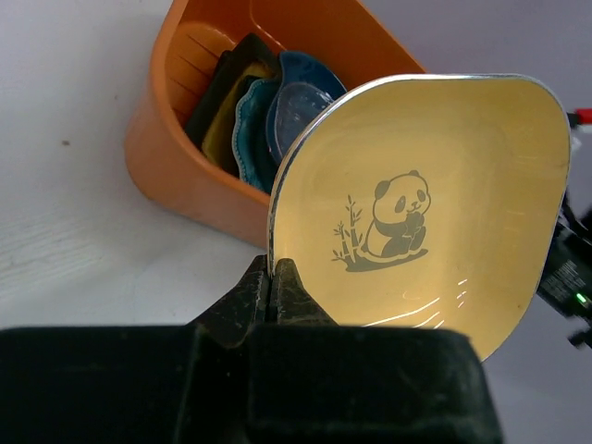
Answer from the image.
[INFO] the bin at (177, 166) distance from lens: 26.8 centimetres
